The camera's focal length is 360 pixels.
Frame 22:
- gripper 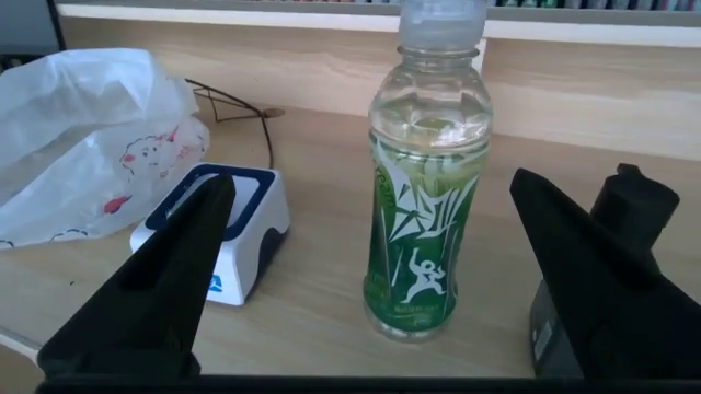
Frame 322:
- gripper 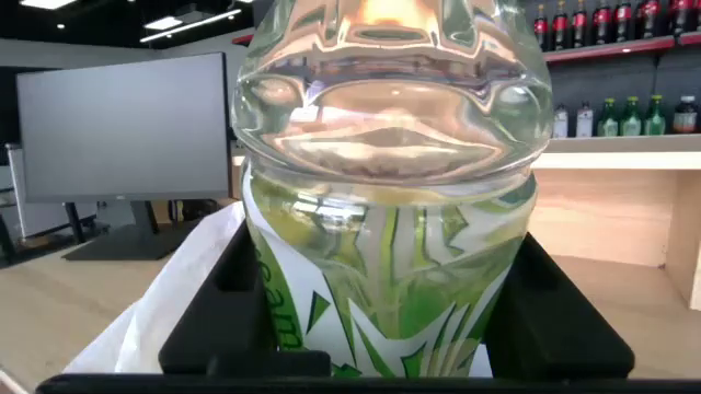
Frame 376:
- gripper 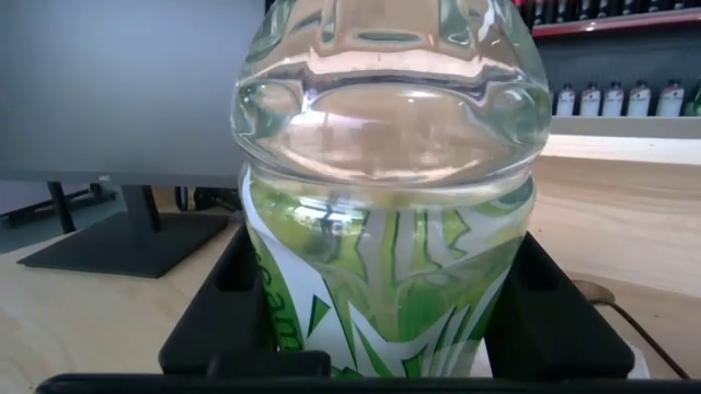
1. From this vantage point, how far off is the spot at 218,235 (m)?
0.564
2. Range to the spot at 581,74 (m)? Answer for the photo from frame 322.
1.732
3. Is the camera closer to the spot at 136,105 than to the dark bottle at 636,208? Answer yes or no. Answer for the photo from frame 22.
No
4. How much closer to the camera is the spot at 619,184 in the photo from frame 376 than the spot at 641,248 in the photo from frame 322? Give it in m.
0.133
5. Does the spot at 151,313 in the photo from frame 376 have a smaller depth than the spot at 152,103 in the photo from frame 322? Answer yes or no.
Yes
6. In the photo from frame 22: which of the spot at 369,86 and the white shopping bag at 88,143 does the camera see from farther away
spot at 369,86
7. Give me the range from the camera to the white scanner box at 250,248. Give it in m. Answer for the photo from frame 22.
0.281
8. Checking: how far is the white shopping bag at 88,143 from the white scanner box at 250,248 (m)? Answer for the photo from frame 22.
0.206
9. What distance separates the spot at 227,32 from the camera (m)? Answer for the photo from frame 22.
0.609
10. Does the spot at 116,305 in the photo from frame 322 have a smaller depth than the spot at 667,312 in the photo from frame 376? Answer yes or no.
No
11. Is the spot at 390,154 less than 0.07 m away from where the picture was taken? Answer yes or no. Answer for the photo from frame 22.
No
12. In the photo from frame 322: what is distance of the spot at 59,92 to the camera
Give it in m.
0.736
